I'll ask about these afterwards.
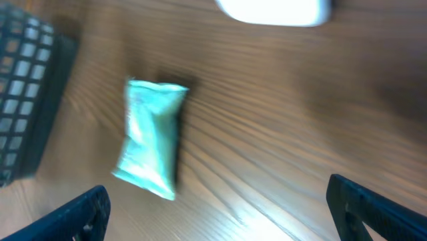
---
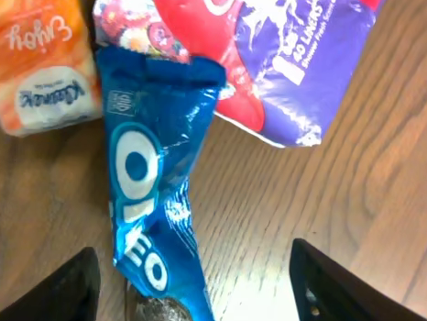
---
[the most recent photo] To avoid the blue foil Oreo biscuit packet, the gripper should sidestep right.
